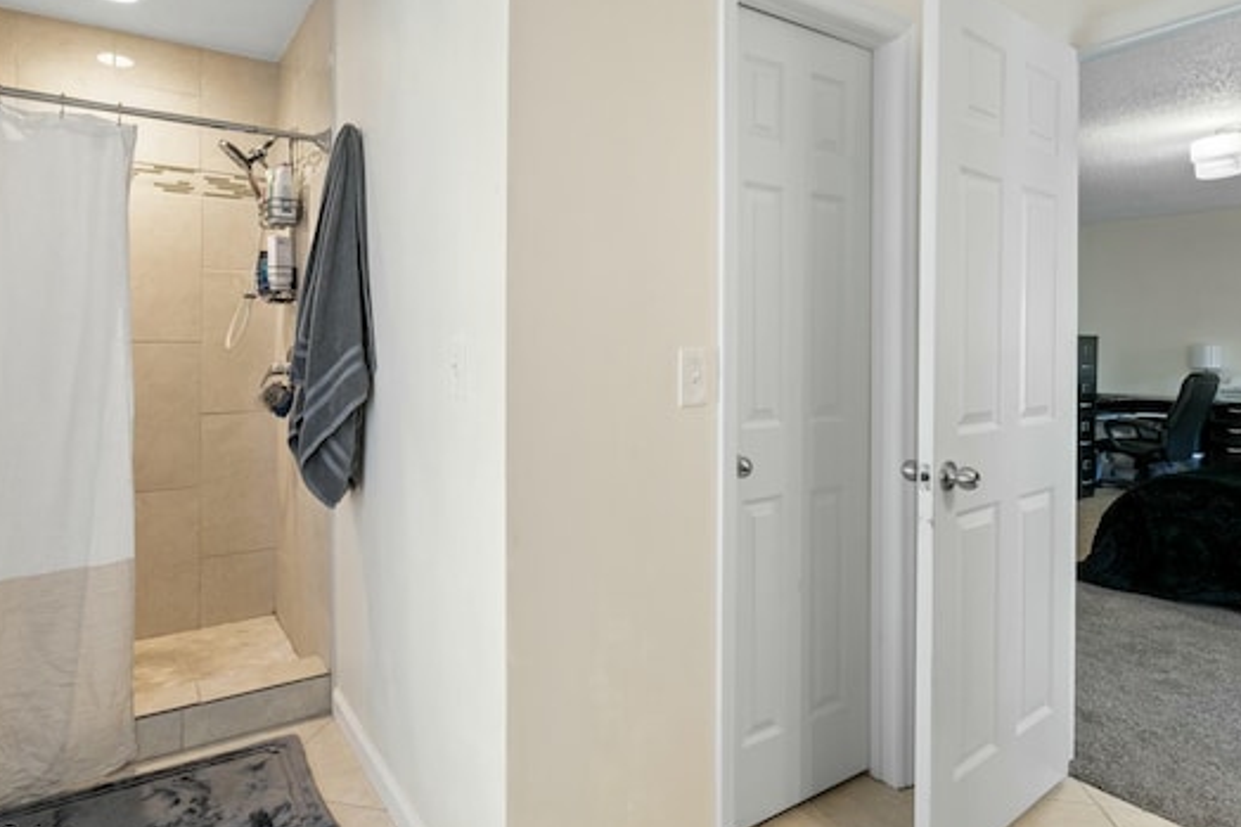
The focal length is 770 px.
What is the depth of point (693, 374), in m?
1.64
